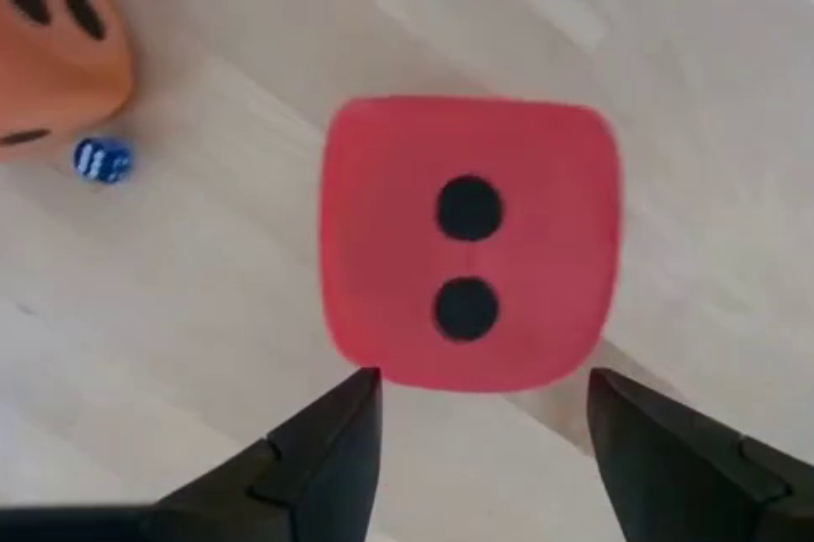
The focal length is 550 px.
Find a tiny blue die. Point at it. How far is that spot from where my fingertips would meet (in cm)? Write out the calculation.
Where the fingertips would meet: pixel (493, 392), depth ≈ 10.9 cm
Tiny blue die: pixel (104, 160), depth ≈ 20.6 cm
Ahead = object depth − fingertip depth = 20.6 − 10.9 = 9.7 cm
Right of the fingertips ≈ -13.9 cm
Down from the fingertips ≈ -7.1 cm
Straight-line distance = √(ahead² + right² + down²) = √(9.7² + (-13.9)² + (-7.1)²) = 18.4 cm
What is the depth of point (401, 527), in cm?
26.1
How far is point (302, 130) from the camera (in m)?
0.210
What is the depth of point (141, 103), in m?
0.208
